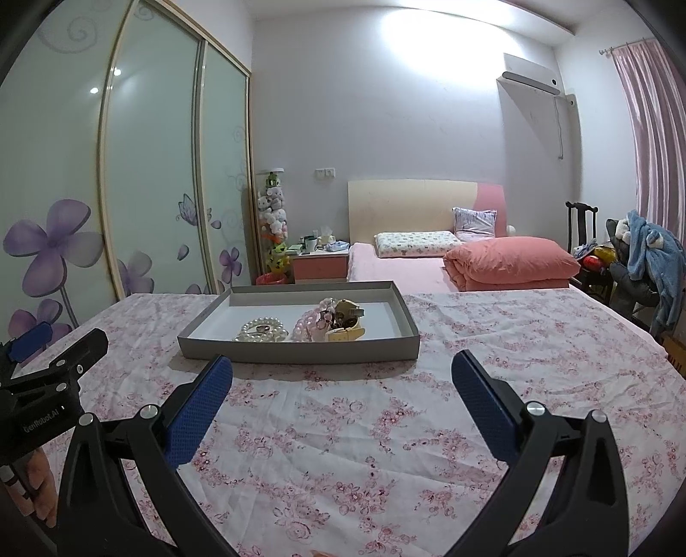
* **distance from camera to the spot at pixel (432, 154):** 2059 mm.
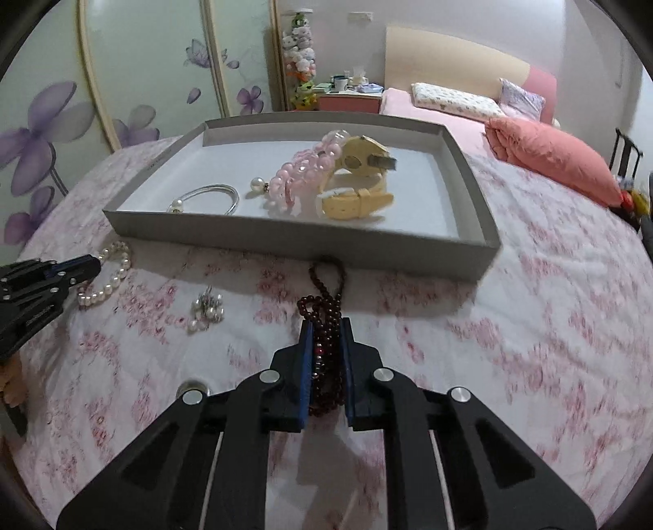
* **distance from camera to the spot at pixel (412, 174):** 220 mm.
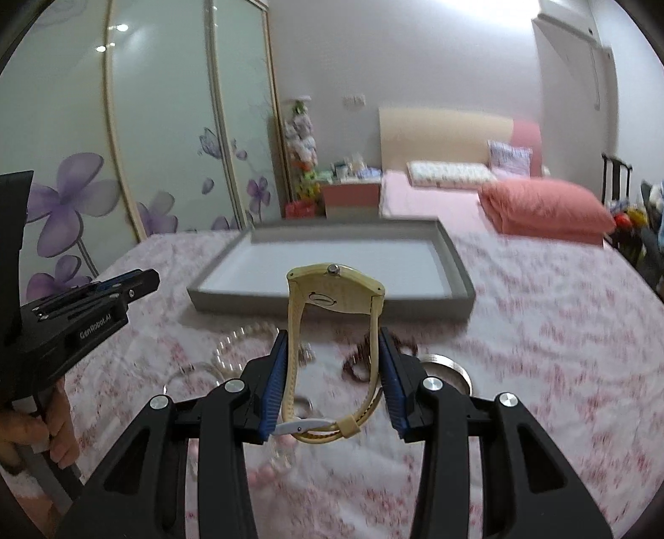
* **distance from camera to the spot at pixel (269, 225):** 443 mm.
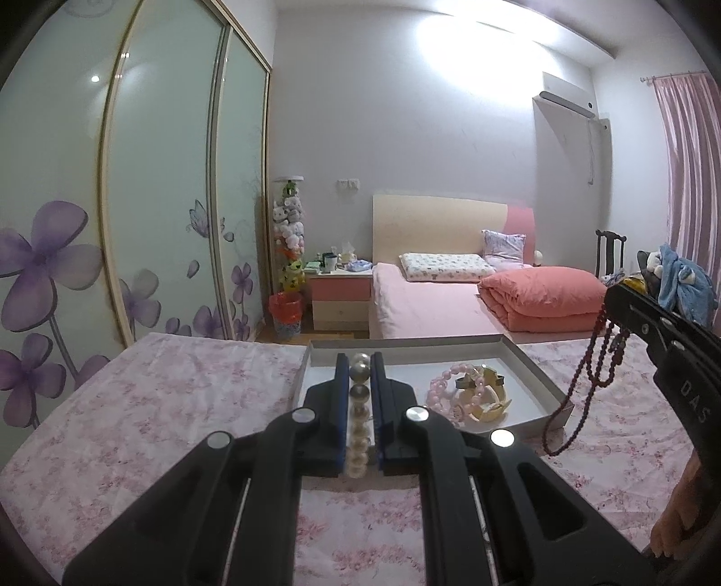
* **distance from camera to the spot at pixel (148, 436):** 221 mm.
